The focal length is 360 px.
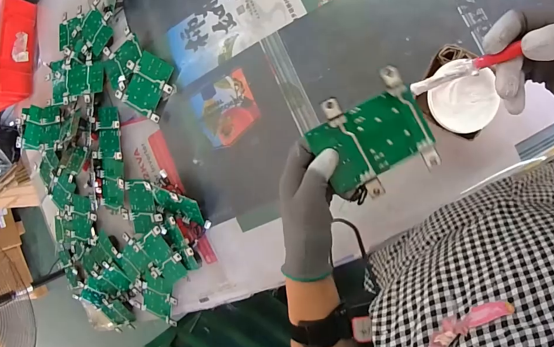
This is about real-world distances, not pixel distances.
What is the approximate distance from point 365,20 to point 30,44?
0.97 meters

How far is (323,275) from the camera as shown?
364 millimetres

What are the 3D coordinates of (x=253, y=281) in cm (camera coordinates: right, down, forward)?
(-4.9, 20.6, 66.8)

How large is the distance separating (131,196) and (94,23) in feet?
1.32

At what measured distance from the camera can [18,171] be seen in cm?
115.5

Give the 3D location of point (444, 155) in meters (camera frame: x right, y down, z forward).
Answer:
(0.261, -0.023, 0.522)

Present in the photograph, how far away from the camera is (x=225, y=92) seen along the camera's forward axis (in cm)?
63.6

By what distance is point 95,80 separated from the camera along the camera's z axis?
72.2 centimetres

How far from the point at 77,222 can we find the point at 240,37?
2.066 ft

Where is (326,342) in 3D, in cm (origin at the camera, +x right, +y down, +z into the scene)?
(4.5, 18.4, 35.8)

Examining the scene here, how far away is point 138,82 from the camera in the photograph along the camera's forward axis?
667 millimetres

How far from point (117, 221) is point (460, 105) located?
0.77 meters

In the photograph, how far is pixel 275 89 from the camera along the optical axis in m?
0.60

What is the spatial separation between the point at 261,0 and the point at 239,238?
431 mm

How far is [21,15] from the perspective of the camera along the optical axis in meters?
0.84

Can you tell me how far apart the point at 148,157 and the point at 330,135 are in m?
0.50

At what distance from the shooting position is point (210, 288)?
0.72 meters

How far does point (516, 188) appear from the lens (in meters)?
0.38
